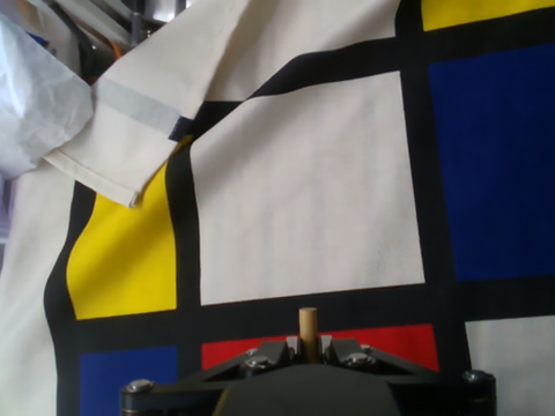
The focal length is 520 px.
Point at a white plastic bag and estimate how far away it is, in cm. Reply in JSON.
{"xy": [16, 97], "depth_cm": 38.0}
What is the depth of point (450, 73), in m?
0.376
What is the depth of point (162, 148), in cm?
39.2
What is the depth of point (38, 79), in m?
0.381
